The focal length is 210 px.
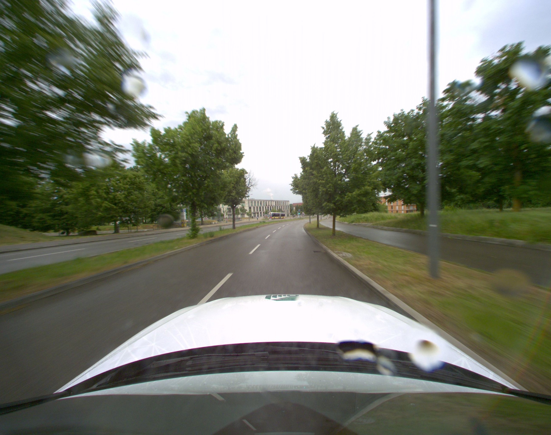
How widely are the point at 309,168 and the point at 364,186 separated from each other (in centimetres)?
359

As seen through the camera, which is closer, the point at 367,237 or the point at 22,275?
the point at 22,275

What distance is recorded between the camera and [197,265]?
21.6 feet

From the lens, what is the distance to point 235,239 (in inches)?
560

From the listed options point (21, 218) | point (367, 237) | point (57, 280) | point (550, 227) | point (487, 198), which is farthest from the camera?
point (21, 218)

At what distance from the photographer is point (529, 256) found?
5614mm

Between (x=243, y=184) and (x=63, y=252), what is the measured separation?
16.1 m

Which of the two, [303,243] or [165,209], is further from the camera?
[165,209]

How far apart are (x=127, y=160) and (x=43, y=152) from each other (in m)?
1.58

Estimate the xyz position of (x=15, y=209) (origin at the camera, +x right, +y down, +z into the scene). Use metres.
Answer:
(-29.64, -0.78, 23.19)

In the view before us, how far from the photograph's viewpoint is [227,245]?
11.2 meters

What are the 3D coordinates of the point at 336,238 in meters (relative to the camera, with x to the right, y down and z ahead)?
(3.41, 1.32, 12.37)

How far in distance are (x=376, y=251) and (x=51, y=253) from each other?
48.1ft

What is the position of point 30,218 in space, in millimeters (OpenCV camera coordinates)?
(-32005, 212, 26561)

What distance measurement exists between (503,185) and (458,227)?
2.94 m

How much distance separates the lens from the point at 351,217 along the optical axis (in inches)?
1172

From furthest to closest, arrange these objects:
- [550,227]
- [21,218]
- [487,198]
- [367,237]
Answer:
[21,218] > [487,198] > [367,237] > [550,227]

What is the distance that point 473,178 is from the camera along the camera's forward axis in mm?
14530

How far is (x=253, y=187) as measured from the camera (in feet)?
80.0

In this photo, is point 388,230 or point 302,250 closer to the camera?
point 302,250

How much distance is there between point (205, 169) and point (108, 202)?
17199 millimetres

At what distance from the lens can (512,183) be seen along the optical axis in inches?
391

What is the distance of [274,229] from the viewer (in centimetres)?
2459
